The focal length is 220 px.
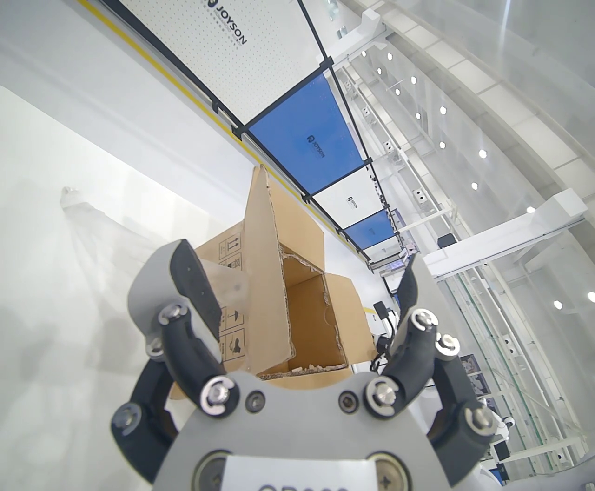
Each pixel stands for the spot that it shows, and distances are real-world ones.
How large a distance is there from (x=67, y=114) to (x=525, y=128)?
21.436 feet

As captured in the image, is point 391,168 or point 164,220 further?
point 391,168

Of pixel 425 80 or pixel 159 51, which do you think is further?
pixel 425 80

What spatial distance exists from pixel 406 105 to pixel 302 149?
20.084 feet

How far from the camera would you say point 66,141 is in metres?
0.317

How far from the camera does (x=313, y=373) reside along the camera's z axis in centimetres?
35.9

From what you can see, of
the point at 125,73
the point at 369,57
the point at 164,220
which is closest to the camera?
the point at 164,220

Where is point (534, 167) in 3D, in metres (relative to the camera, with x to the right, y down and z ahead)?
(4.717, -1.591, 4.160)

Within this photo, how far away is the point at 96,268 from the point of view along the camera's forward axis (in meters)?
0.294

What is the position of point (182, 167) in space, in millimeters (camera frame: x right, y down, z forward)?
(-787, -509, 1419)

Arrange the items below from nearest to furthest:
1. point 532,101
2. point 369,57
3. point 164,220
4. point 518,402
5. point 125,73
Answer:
point 164,220
point 125,73
point 532,101
point 518,402
point 369,57

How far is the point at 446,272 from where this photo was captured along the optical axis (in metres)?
5.015

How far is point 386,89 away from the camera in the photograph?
698.4 cm

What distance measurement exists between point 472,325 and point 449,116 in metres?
5.724

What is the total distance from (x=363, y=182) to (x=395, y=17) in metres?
6.074

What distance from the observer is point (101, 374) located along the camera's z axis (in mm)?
252

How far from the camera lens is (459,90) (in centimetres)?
502.2

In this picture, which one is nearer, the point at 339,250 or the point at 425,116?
the point at 339,250

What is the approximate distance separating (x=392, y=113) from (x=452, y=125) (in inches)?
77.79

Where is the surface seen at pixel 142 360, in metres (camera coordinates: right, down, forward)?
(-0.224, 0.159, 0.295)

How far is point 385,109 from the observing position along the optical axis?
22.743 feet

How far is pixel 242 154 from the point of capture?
223.6 cm

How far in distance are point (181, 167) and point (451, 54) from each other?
6.952 meters
